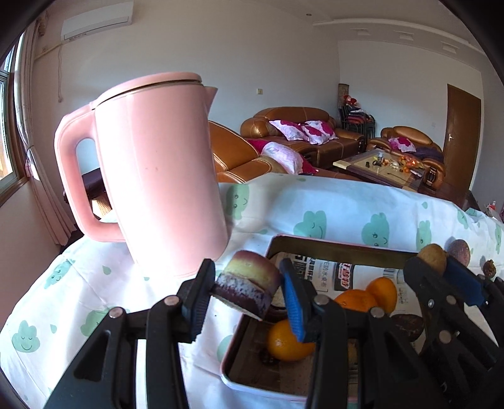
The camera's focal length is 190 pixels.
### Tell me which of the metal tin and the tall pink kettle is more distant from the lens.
I'd go with the metal tin.

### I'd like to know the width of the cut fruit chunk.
It's about 30 mm across.

